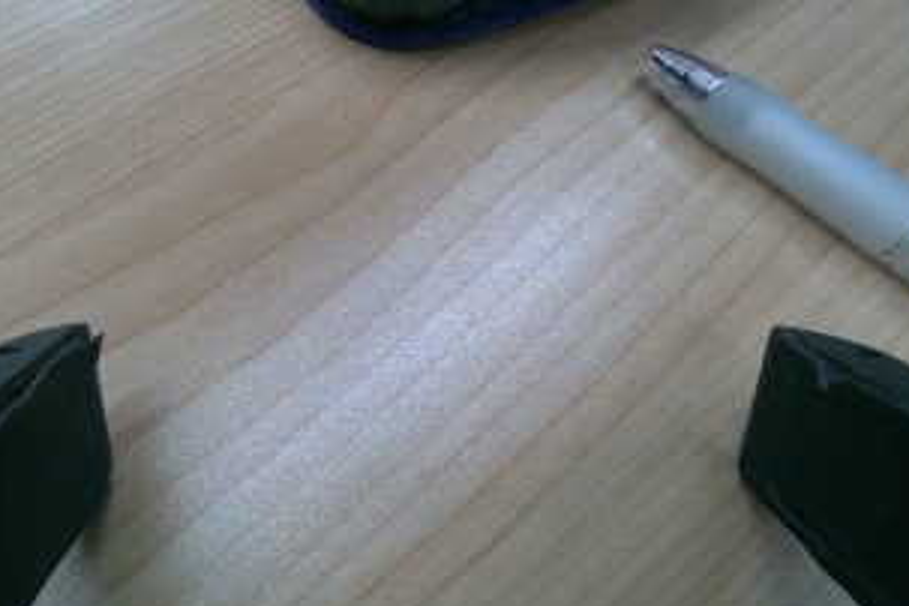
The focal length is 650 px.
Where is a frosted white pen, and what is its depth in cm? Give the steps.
Pixel: (880, 211)
Endpoints: (822, 218), (866, 154)
Apparent size = sqrt((866 - 822)**2 + (218 - 154)**2) = 78 px
Physical size ~ 1.2 cm
Depth = focal length * physical size / apparent size = 650 * 1.2 / 78 = 10.0 cm
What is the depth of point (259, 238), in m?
0.113
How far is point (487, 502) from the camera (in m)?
0.096
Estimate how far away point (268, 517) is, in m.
0.095
